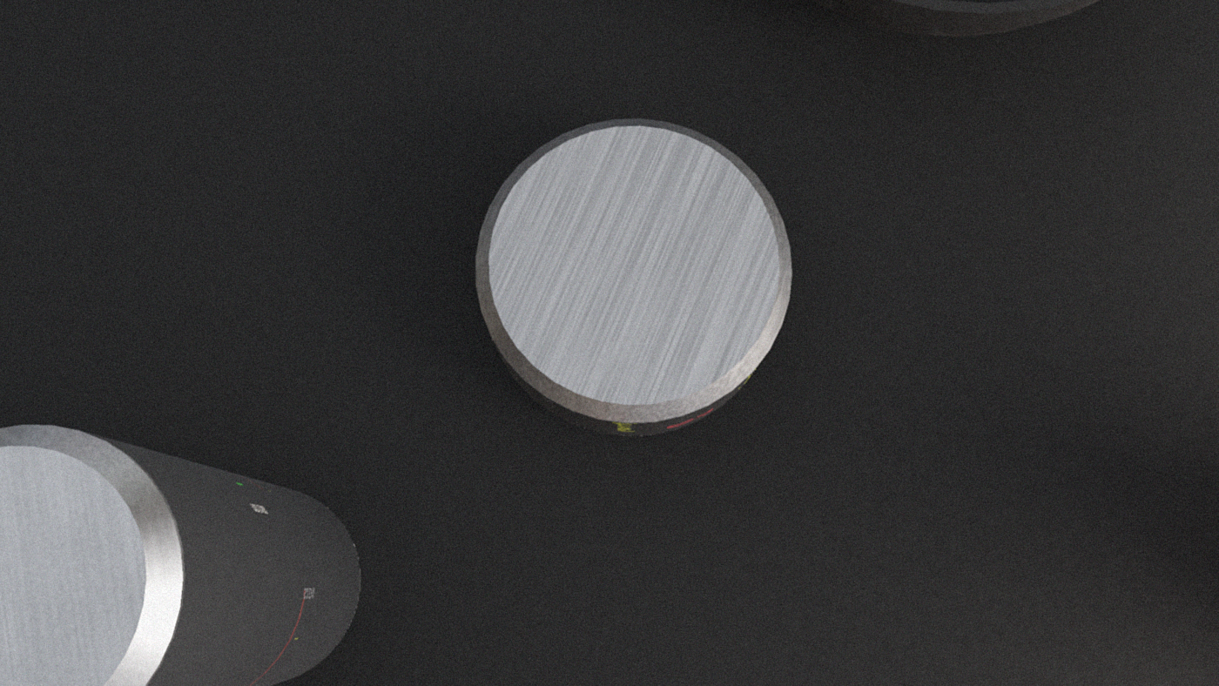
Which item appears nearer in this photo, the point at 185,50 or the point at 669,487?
the point at 669,487

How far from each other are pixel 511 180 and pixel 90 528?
0.496ft

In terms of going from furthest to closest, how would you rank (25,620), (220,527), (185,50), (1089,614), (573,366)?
(185,50) > (1089,614) > (573,366) > (220,527) > (25,620)

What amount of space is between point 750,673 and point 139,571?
0.582 ft

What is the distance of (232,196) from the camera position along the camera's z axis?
0.32m

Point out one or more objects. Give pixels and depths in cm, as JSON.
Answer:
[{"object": "can", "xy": [633, 275], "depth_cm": 27.9}]

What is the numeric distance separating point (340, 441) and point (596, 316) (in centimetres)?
8.7

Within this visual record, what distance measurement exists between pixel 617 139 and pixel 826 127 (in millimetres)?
76

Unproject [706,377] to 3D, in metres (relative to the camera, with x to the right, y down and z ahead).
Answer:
(0.025, 0.009, 0.273)

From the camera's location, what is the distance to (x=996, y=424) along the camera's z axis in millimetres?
306

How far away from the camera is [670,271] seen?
0.915 feet

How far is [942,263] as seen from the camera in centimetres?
31.6

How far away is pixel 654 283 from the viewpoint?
278 mm

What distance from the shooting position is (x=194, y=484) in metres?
0.19

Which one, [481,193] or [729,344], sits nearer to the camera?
[729,344]

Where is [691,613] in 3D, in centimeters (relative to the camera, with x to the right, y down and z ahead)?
(2.3, 7.5, 29.4)

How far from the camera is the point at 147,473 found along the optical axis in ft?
0.57

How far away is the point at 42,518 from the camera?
16.7 centimetres
